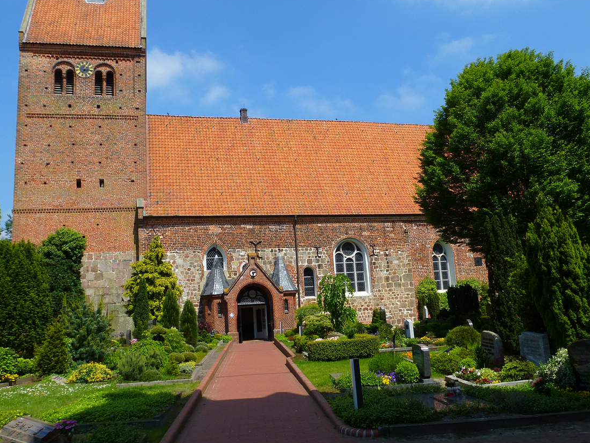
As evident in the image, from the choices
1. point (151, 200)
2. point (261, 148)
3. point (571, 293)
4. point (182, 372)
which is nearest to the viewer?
point (571, 293)

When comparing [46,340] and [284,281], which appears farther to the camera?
[284,281]

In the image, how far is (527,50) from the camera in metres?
18.7

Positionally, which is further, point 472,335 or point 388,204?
point 388,204

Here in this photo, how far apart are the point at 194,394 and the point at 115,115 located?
16693mm

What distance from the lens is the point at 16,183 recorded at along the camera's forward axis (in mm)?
21822

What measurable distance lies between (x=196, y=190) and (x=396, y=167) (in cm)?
1139

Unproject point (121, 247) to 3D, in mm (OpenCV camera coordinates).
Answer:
(-7916, 1197, 22326)

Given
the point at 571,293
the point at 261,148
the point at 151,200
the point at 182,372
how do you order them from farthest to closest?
the point at 261,148 → the point at 151,200 → the point at 182,372 → the point at 571,293

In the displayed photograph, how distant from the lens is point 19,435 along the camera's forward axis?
7.23 metres

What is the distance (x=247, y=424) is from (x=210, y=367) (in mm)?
6176

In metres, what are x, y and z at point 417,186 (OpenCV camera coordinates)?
(5.51, -1.57, 22.24)

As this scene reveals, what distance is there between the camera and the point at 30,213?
21.7 meters

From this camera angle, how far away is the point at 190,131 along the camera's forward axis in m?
26.4

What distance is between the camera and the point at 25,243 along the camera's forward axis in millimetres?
17475

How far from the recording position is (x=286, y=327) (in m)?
22.5

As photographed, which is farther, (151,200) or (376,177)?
(376,177)

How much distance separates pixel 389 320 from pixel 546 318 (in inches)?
508

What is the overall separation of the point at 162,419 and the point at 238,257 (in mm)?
14157

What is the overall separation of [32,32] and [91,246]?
1098 centimetres

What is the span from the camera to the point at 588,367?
32.1 ft

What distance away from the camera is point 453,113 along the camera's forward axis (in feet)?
61.6

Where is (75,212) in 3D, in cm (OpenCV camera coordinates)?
(-1002, -40, 2224)
